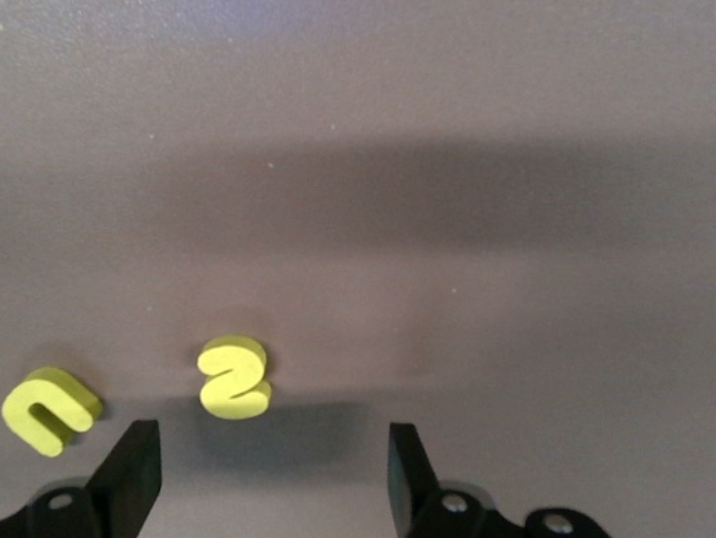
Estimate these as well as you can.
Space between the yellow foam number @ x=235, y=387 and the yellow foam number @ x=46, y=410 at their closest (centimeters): 3.3
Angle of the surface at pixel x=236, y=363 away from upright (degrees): 86
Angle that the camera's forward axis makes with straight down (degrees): 20
